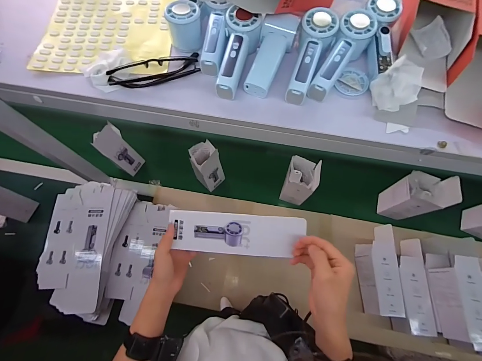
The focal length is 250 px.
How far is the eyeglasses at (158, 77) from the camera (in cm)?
41.0
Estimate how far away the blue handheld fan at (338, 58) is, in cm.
39.9
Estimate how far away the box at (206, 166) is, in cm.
76.8
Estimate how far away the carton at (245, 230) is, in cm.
43.3
